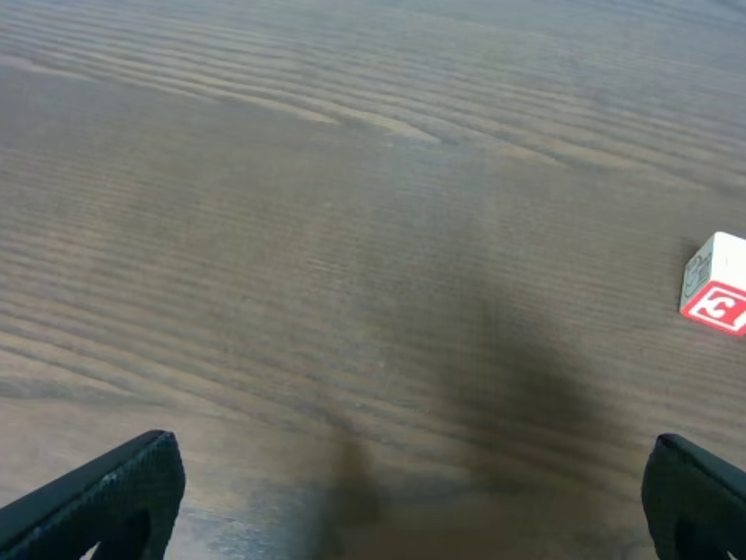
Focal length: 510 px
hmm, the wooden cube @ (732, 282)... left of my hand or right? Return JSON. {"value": "right"}
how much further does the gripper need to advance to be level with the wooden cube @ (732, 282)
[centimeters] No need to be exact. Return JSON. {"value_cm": 12}
